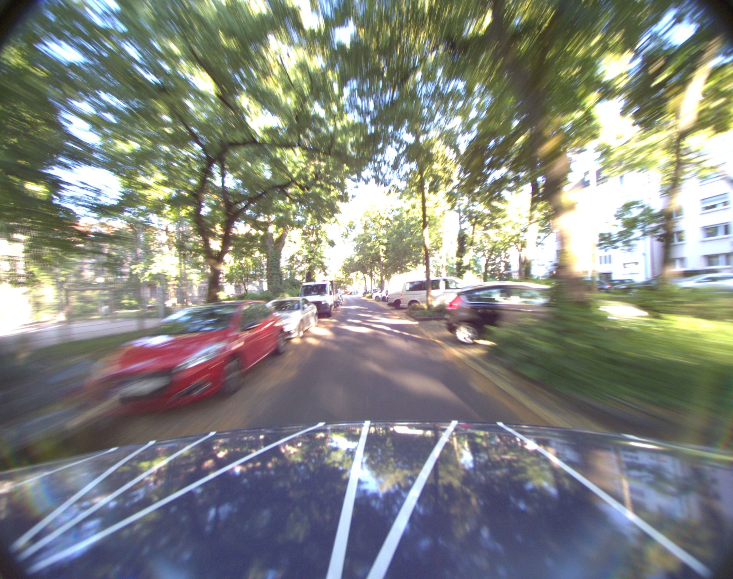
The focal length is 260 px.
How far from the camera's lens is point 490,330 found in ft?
20.2

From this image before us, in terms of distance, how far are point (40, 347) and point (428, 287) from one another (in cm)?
1426

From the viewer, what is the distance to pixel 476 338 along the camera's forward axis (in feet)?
21.0

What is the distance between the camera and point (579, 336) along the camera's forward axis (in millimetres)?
3397

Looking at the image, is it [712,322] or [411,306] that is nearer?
[712,322]

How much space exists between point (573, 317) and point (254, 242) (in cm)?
1702

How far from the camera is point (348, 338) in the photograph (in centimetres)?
882

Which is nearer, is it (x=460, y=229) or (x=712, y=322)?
(x=712, y=322)

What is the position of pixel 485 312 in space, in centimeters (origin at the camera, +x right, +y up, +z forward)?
(284, -49, 623)

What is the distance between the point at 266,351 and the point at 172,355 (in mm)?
2052

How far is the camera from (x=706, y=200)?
81.3 ft

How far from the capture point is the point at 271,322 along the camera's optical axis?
6.27m

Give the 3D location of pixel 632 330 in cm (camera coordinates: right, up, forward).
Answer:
(353, -51, 344)

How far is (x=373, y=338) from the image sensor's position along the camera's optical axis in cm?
848

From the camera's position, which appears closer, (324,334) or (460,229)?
(324,334)

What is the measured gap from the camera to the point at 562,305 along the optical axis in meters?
3.79

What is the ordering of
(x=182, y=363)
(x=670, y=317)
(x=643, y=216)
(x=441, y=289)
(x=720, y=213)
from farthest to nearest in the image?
(x=720, y=213)
(x=643, y=216)
(x=441, y=289)
(x=670, y=317)
(x=182, y=363)

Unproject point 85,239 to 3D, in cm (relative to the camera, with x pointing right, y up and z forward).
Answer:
(-617, 116, 562)

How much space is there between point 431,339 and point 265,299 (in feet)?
51.0

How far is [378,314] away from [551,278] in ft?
42.6

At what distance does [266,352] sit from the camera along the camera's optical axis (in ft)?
18.4

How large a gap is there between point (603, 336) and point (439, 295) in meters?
10.9

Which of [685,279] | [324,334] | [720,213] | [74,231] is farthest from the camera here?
[720,213]
